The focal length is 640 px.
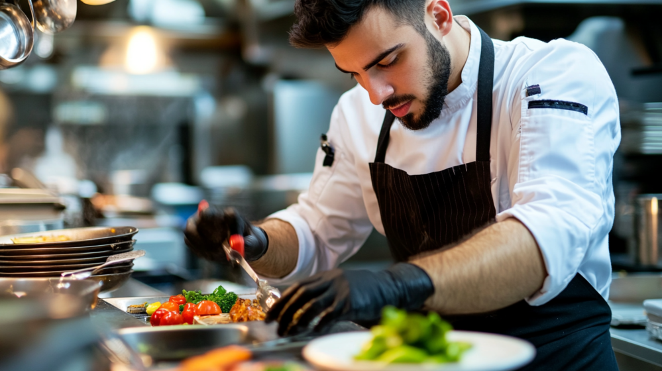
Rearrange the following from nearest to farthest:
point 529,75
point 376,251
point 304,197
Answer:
point 529,75
point 304,197
point 376,251

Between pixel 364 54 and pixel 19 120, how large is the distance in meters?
5.83

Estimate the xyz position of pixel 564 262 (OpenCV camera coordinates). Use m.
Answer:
(0.46, 0.15, 1.28)

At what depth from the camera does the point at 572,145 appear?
1419mm

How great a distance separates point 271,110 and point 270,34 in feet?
2.88

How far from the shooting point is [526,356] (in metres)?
0.82

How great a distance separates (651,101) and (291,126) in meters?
3.31

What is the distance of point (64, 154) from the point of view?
21.9 feet

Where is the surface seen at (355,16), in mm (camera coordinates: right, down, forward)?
(59, -403, 1535)

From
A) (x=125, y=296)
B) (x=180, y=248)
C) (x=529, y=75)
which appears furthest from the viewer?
(x=180, y=248)

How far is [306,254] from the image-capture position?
2.09 meters

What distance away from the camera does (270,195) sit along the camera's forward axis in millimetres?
5935

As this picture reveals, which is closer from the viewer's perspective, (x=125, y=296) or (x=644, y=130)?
(x=125, y=296)

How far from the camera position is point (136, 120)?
273 inches

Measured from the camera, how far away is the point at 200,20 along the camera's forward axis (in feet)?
20.8

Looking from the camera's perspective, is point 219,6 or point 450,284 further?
point 219,6

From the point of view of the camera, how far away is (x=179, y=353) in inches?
41.1

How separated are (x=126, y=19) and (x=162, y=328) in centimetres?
538

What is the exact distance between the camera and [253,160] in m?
6.96

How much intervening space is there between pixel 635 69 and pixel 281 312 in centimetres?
303

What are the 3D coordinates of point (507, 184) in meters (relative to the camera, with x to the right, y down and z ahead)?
(0.46, 0.00, 1.66)

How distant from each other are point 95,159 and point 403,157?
566 centimetres

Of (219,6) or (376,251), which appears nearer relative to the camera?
(376,251)
